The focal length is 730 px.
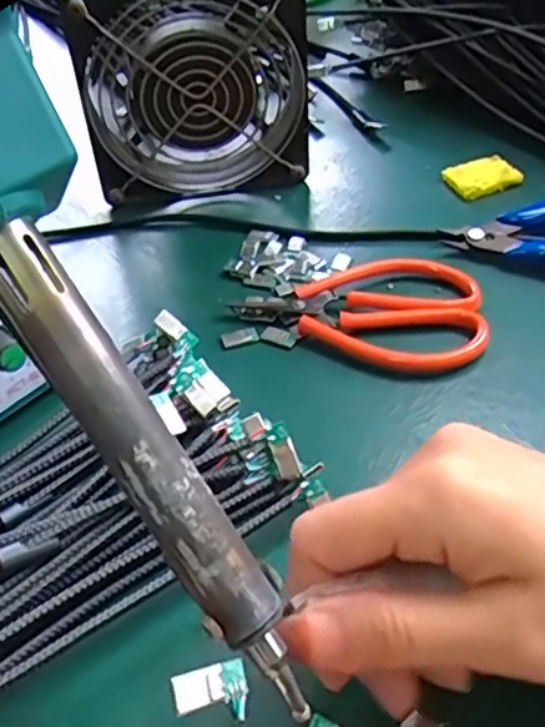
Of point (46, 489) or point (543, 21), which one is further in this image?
point (543, 21)

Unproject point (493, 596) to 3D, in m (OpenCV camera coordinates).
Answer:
(0.052, 0.054, 0.175)

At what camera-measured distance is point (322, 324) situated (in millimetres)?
322

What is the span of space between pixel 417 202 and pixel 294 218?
0.075 metres

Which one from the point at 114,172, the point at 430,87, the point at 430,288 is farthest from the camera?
the point at 430,87

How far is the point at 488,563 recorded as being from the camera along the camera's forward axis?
176mm

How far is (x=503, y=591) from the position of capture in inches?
6.89

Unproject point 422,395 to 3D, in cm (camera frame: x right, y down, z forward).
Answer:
(6.2, 1.3, 30.3)

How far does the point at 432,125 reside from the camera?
18.76 inches

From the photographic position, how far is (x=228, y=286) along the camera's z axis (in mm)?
358

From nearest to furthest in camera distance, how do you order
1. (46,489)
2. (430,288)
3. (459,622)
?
(459,622), (46,489), (430,288)

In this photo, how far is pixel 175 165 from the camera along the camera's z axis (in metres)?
0.403

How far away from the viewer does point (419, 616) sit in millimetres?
180

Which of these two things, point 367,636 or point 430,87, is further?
point 430,87

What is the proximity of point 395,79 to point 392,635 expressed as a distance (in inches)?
16.75

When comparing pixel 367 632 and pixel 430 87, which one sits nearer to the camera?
pixel 367 632

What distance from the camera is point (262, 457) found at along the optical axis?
10.54 inches

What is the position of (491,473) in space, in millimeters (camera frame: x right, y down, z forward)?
(55, 27, 185)

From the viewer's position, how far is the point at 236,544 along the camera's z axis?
13.8 centimetres

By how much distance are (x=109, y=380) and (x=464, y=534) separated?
0.308 ft

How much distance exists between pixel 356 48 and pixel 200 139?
20.3cm

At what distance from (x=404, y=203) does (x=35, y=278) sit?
338 millimetres

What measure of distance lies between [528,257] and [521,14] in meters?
0.195
